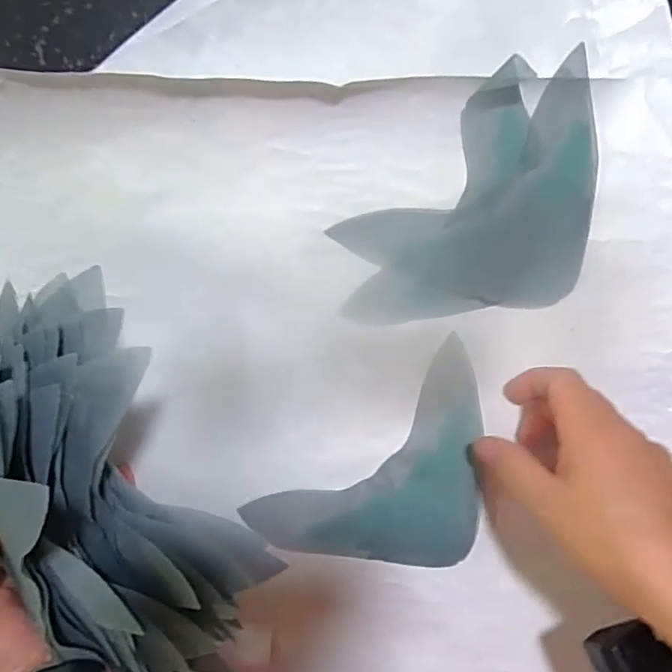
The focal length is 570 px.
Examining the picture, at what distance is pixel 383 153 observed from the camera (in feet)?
1.14

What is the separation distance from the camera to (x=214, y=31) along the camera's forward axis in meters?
0.32

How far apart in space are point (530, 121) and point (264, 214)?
172mm

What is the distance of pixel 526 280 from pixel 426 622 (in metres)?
0.23

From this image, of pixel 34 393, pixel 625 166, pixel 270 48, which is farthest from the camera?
pixel 625 166

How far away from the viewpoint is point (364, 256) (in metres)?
0.36

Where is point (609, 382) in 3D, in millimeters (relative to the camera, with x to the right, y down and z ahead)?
(179, 31, 375)

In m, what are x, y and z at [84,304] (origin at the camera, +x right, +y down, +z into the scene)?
(-0.121, -0.015, 0.275)

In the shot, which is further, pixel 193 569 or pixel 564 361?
pixel 564 361

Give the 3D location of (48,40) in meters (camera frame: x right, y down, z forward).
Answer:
(-0.175, -0.180, 0.347)

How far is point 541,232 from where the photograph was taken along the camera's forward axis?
1.183 feet

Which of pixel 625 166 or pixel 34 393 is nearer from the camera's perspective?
pixel 34 393

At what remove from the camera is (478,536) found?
1.224 ft

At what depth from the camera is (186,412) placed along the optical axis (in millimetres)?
372

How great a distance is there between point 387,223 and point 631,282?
0.16m

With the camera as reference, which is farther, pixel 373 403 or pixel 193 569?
pixel 373 403

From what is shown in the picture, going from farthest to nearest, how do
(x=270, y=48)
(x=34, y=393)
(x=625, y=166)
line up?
1. (x=625, y=166)
2. (x=270, y=48)
3. (x=34, y=393)

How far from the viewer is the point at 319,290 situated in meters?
0.37

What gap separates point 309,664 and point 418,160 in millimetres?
327

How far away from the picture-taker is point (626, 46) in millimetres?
348

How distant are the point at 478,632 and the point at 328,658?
0.327 feet

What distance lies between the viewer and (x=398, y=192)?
1.168 ft

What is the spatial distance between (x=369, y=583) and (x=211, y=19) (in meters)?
0.35
